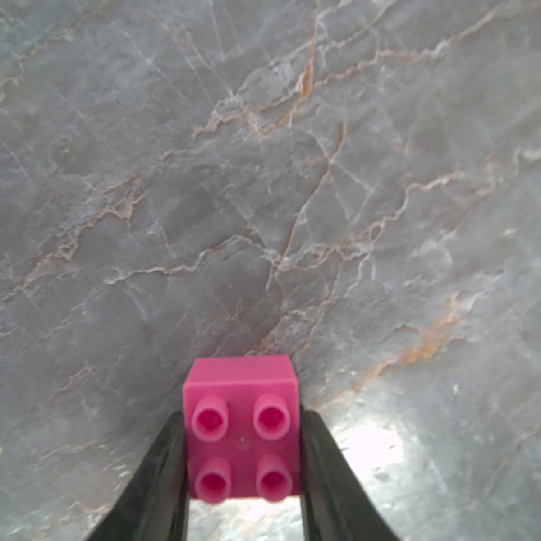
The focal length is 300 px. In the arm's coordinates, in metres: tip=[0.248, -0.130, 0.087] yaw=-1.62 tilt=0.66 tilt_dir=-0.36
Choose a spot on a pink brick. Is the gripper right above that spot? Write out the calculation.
Pink brick: pixel (240, 393)
Where the gripper would land: (240, 434)
Offset right in the picture: about -0.004 m
Offset up in the picture: about 0.015 m
Picture right, in the arm's axes = (cos(yaw), sin(yaw)) = (cos(-1.62), sin(-1.62)) = (-0.049, -0.999)
Picture up, in the arm's axes = (-sin(yaw), cos(yaw)) = (0.999, -0.049)
Move = offset right * picture right + offset up * picture up = -0.004 * (-0.049, -0.999) + 0.015 * (0.999, -0.049) = (0.015, 0.003) m
New position = tip + move = (0.248, -0.130) + (0.015, 0.003) = (0.263, -0.127) m
Length of the move = sqrt(0.015^2 + 0.003^2) = 0.015 m
Lined up (within 0.02 m)? 0.015 < 0.02, so yes
